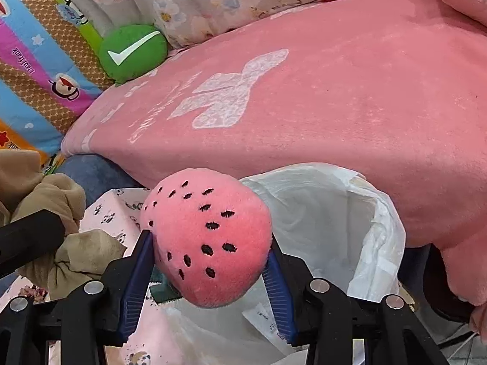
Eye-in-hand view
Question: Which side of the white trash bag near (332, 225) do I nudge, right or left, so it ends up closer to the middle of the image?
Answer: right

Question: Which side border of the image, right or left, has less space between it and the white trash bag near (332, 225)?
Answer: right

